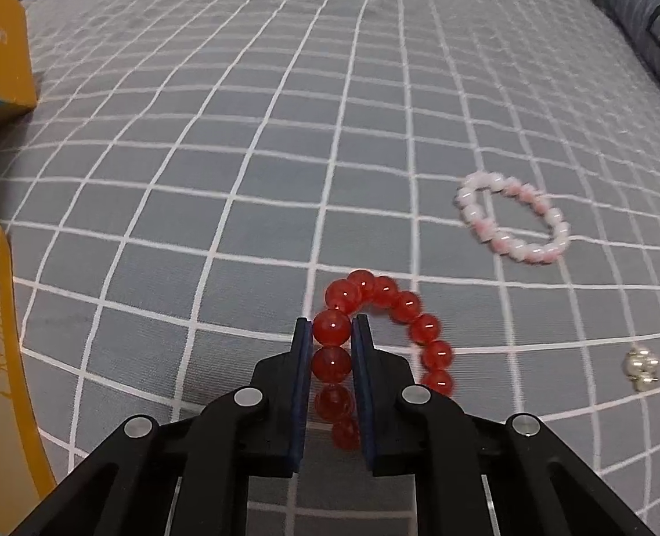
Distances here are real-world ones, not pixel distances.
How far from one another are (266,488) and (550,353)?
14.7cm

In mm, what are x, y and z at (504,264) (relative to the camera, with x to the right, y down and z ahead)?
(96, -1, 180)

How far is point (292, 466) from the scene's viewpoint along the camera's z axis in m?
0.065

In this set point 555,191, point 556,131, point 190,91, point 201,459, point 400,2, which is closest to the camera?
point 201,459

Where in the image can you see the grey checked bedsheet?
(275, 97)

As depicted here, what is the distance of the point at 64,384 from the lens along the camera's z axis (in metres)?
0.126

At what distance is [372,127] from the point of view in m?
0.231

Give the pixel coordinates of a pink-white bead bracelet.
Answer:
(513, 216)

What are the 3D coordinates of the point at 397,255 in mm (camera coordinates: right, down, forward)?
(34, -6, 177)

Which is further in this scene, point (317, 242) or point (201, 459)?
point (317, 242)

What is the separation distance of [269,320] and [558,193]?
0.216 metres

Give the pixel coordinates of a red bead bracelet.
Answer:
(408,305)

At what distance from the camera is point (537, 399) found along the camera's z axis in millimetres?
142

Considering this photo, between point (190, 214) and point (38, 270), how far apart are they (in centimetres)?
9.8

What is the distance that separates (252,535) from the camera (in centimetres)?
10.9

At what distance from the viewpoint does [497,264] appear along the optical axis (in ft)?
0.590

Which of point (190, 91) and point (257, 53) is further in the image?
point (257, 53)

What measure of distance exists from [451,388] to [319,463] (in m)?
0.062

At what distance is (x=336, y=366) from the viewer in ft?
0.383

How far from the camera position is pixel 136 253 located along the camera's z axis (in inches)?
6.40
